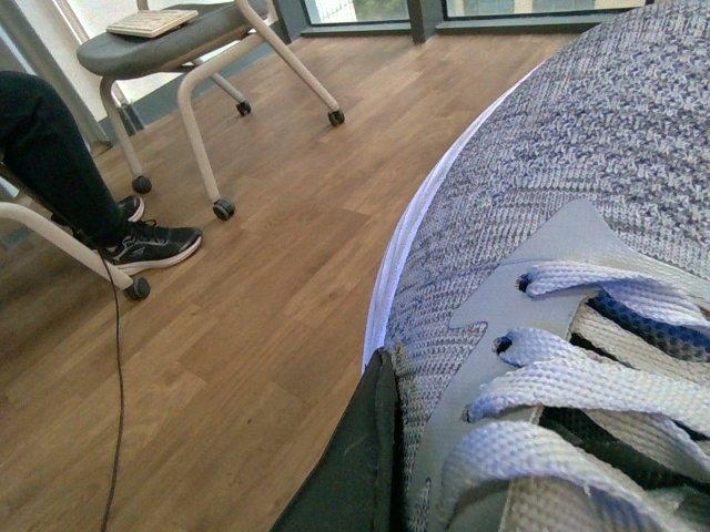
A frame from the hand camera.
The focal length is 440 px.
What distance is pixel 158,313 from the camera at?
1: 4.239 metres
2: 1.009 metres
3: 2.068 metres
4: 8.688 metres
2
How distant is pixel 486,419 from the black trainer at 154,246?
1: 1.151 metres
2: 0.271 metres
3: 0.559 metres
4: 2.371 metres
1
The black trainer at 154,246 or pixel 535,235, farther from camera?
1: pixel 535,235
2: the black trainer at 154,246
2
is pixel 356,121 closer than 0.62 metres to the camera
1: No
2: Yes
1
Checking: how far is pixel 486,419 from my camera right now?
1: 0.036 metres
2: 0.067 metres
2
